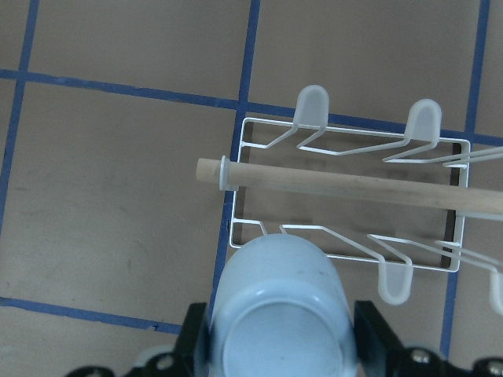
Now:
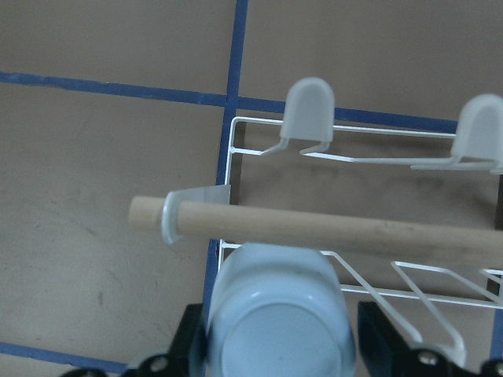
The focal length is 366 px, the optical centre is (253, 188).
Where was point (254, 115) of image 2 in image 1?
[260, 116]
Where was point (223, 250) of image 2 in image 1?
[233, 224]
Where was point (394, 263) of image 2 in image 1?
[369, 235]
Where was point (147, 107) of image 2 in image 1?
[173, 108]
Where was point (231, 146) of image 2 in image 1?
[242, 141]
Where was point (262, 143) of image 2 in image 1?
[267, 139]
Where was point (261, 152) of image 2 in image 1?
[266, 146]
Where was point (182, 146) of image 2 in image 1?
[201, 140]
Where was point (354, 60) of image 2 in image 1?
[339, 76]
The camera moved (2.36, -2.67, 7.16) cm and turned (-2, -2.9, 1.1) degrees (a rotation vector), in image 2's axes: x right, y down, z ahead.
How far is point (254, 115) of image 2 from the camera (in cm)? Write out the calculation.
Same point in image 1: (260, 116)
Lens distortion: small
Corrected for the turn = (260, 116) rotated by (2, 2.9, -1.1) degrees = (277, 102)
Disparity in x = 277 - 254 = 23 px
Pixels from centre = 277 - 253 = 24 px
Depth = (focal length × move right - pixels from centre × move ahead) / disparity = (366 × 2.36 - 24 × 7.16) / 23 = (863.76 - 171.84) / 23 = 691.92 / 23 = 30.1 cm
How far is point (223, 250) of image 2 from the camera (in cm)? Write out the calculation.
Same point in image 1: (233, 224)
Lens distortion: small
Corrected for the turn = (233, 224) rotated by (2, 2.9, -1.1) degrees = (252, 211)
Disparity in y = 211 - 250 = -39 px
Pixels from centre = 211 - 188 = 23 px
Depth = (focal length × move down - pixels from centre × move ahead) / disparity = (366 × (-2.67) - 23 × 7.16) / (-39) = (-977.22 - 164.68) / (-39) = -1141.9 / (-39) = 29.3 cm
